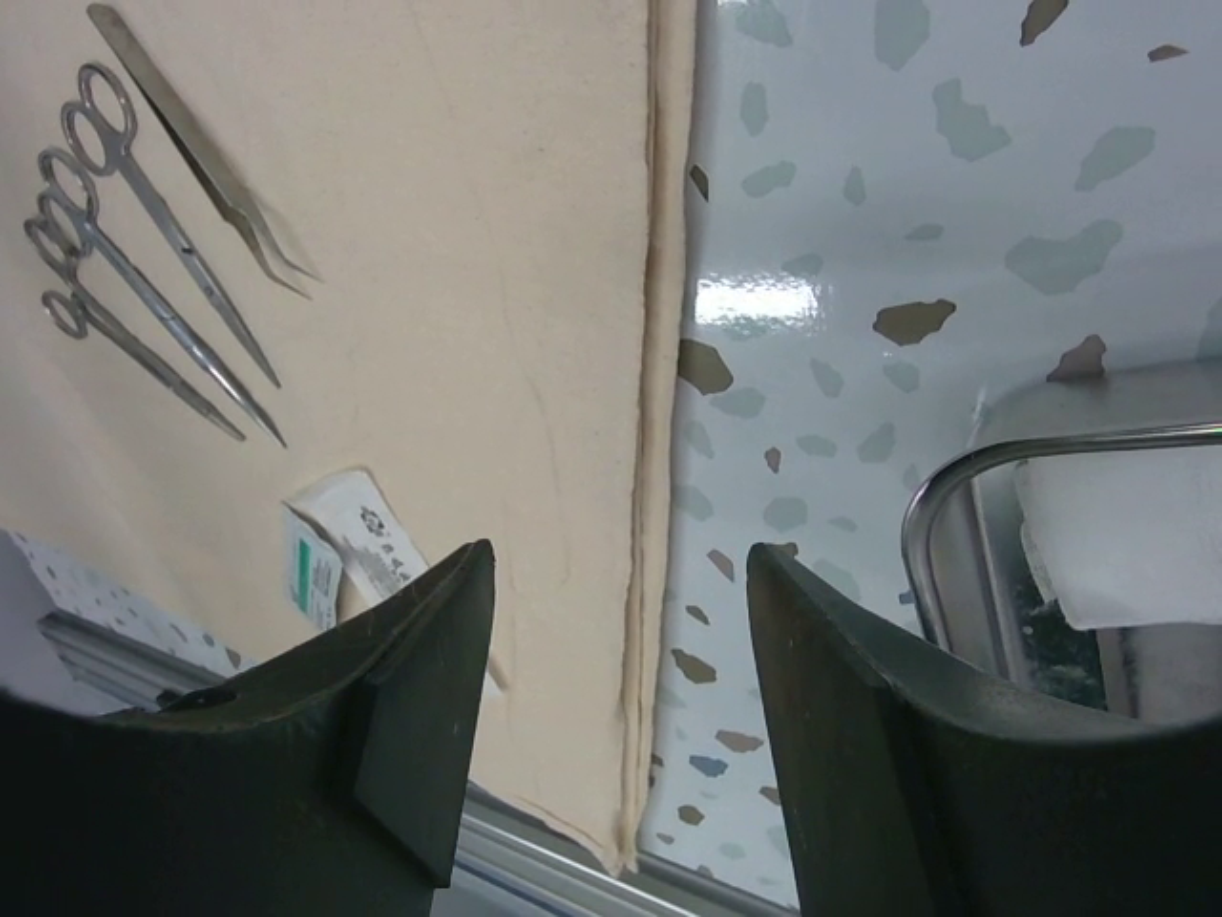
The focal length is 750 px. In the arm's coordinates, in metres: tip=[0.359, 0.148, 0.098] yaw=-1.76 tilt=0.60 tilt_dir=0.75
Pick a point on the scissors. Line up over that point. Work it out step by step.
Scissors: pixel (83, 109)
Where the gripper would land: (770, 394)
Offset right in the image ≈ -0.288 m
Offset up in the image ≈ 0.064 m
Image right, in the arm's axes = (cos(yaw), sin(yaw)) = (cos(-1.76), sin(-1.76)) = (-0.188, -0.982)
Image up, in the arm's axes = (-sin(yaw), cos(yaw)) = (0.982, -0.188)
Move = offset right × image right + offset up × image up = -0.288 × (-0.188, -0.982) + 0.064 × (0.982, -0.188) = (0.117, 0.271) m
New position = tip + move = (0.359, 0.148) + (0.117, 0.271) = (0.476, 0.419) m
Distance to move = √(0.117² + 0.271²) = 0.295 m
Already lined up (within 0.02 m)? 0.295 ≥ 0.02, so no
